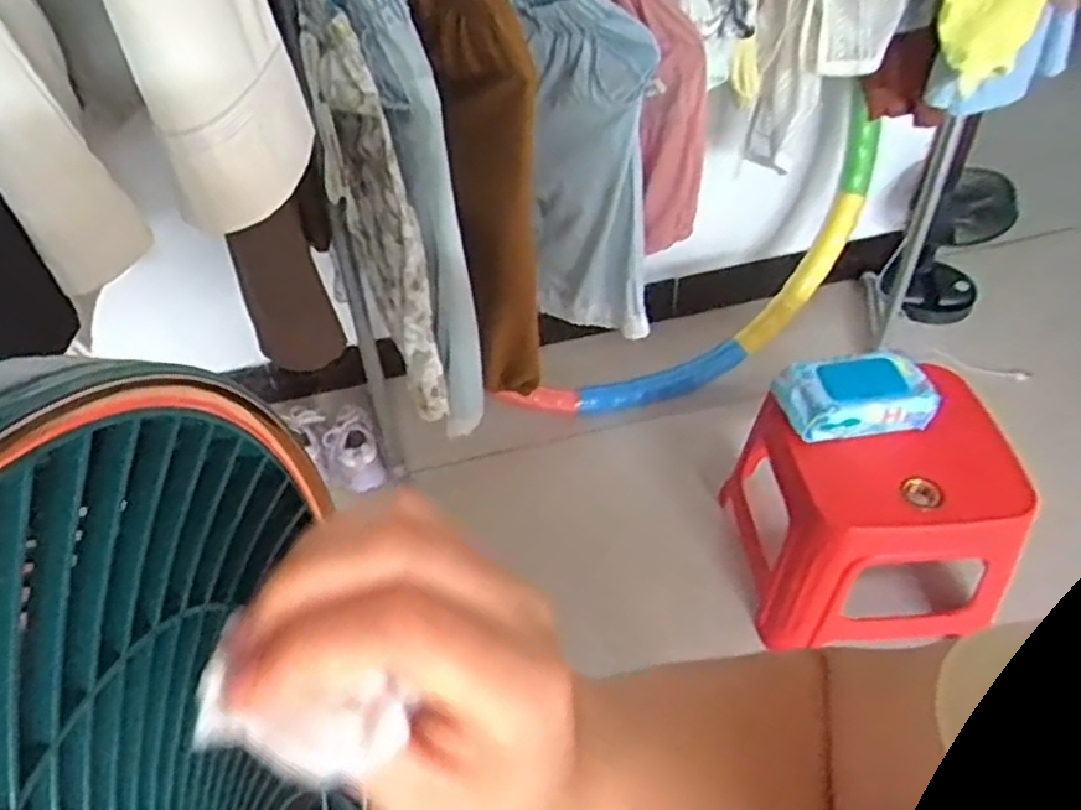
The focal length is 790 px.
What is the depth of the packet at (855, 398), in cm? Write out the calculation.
Edges: (779, 406), (935, 387)
Actual span ~ 19.7 cm
Span in pixels = sqrt((935 - 779)**2 + (406 - 387)**2) = 157 px
Distance = focal length * actual span / span in pixels = 790 * 19.7 / 157 = 99.1 cm
